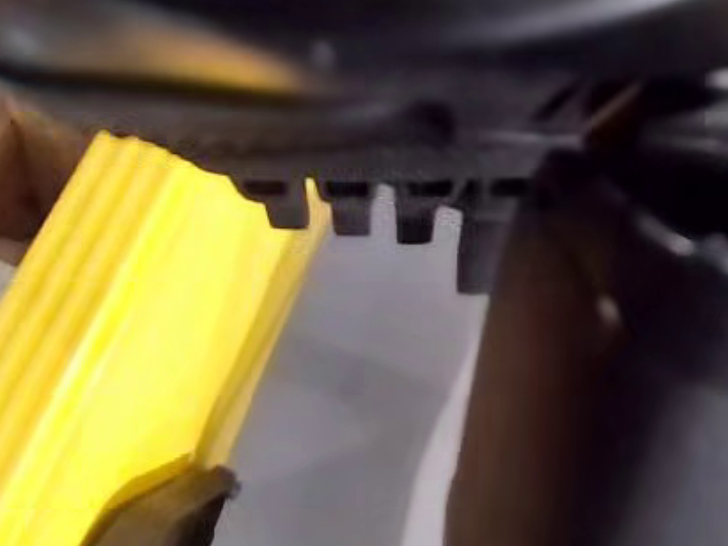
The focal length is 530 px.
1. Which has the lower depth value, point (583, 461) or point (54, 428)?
Point (583, 461)
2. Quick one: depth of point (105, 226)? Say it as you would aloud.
Twenty-six centimetres
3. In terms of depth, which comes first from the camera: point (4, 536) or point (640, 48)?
Point (640, 48)
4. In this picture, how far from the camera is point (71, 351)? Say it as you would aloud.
Twenty-five centimetres
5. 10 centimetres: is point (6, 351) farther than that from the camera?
Yes
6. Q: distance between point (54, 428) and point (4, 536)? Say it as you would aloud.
Five centimetres
